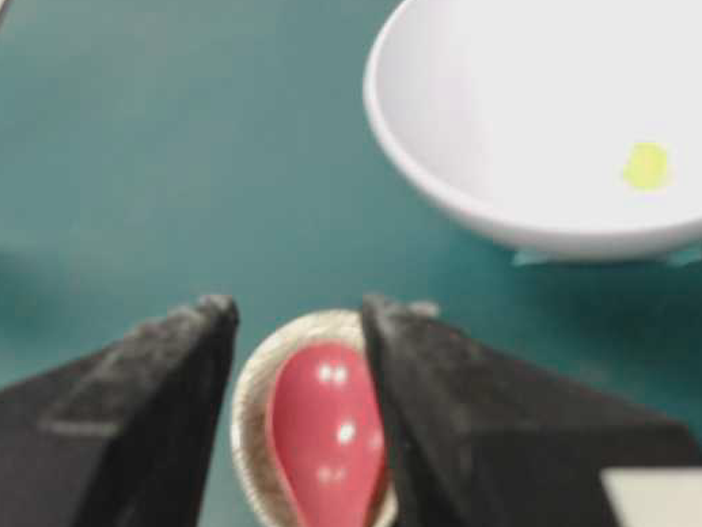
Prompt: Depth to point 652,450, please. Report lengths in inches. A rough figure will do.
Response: 3 inches

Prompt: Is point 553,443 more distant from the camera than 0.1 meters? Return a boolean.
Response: False

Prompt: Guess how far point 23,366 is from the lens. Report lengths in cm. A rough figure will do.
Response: 35 centimeters

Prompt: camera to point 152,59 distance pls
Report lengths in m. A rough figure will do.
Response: 0.46 meters

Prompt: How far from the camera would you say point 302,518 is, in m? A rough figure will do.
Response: 0.27 meters

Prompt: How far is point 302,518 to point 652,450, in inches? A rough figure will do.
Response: 8 inches

